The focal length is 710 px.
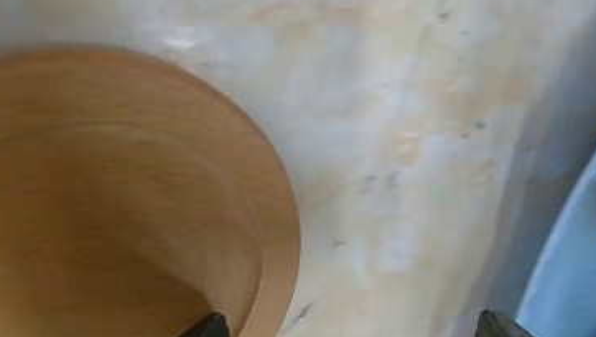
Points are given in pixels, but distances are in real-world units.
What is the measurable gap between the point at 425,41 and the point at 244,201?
0.179ft

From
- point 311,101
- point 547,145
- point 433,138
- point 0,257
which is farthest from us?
point 547,145

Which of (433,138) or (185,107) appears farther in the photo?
(433,138)

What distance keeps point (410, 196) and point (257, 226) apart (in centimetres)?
4.6

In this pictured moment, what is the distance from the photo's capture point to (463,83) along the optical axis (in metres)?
0.170

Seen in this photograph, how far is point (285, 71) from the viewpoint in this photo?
0.145 m

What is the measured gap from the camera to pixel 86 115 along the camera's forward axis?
0.123 meters

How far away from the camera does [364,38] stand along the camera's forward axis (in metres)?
0.152

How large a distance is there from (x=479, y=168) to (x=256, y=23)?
7.7cm

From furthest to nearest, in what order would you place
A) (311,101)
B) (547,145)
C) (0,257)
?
(547,145) > (311,101) > (0,257)

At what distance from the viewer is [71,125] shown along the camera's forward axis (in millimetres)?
122

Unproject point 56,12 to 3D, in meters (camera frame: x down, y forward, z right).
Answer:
(-0.025, 0.120, -0.038)

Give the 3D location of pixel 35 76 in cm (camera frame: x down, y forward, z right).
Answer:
(-1.4, 11.8, -4.1)

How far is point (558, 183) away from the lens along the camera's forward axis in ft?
0.670

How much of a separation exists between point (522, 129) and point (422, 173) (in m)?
0.034

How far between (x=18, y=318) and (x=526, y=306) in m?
0.127

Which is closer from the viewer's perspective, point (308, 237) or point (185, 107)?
point (185, 107)

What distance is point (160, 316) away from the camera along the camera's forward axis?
145 millimetres

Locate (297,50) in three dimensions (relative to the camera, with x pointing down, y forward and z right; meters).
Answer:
(-0.023, 0.144, 0.000)

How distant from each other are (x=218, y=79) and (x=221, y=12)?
0.041 feet

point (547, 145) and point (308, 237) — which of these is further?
point (547, 145)

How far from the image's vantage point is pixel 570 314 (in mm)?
226

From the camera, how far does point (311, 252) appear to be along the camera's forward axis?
165mm
